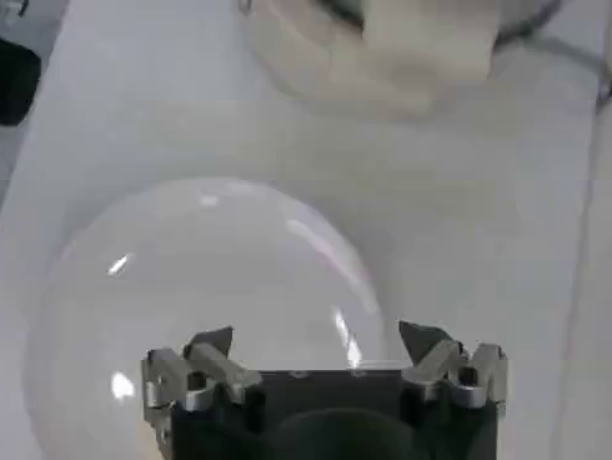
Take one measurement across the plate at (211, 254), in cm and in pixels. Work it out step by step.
Physical span ≈ 29.6 cm
Opposite edges: (24, 381), (344, 240)
Apparent span = √((344 - 24)² + (381 - 240)²) = 350 px
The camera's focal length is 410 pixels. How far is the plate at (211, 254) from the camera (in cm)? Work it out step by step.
Depth = focal length × physical span / apparent span = 410 × 29.6 / 350 = 34.7 cm
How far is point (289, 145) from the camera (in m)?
0.410
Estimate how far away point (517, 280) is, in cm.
43.8
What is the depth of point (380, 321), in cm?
38.7
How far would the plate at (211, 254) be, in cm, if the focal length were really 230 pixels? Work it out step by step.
Depth = focal length × physical span / apparent span = 230 × 29.6 / 350 = 19.5 cm
